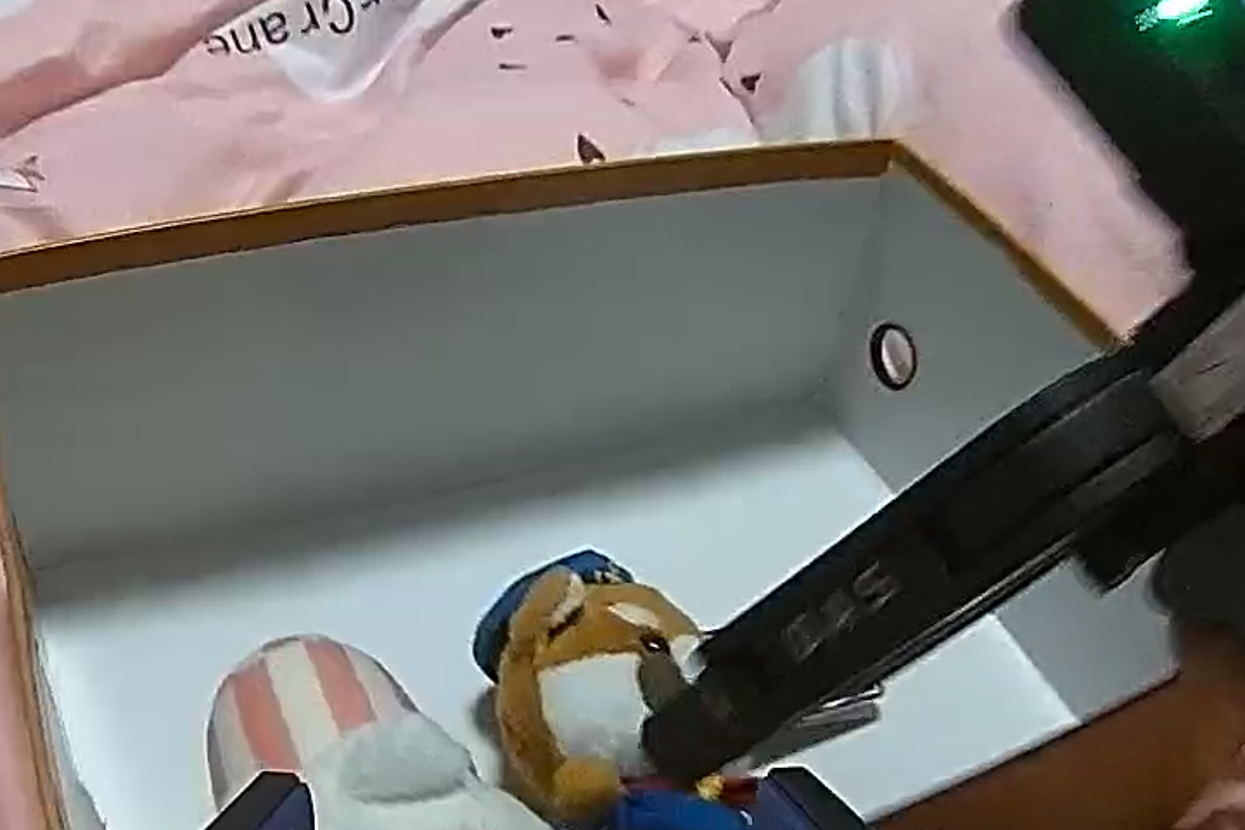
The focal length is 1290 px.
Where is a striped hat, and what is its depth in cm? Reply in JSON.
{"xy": [296, 692], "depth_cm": 28.6}
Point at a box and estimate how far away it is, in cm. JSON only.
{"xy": [344, 419], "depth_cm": 38.0}
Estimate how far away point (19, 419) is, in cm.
32.9
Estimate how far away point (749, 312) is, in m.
0.426
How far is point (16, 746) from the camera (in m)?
0.307
